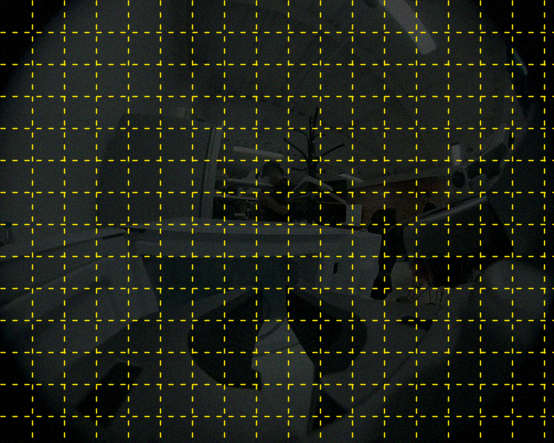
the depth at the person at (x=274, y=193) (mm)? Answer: 1226
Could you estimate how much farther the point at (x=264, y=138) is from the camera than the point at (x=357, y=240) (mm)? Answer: 2713
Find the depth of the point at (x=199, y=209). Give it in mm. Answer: 553
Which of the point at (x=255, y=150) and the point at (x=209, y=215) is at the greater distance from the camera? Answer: point at (x=255, y=150)
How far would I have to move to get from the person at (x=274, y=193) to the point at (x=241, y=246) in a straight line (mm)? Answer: 1095
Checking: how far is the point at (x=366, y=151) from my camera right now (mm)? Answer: 2830
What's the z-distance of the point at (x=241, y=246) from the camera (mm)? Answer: 171
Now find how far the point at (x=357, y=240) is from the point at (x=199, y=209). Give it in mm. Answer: 607
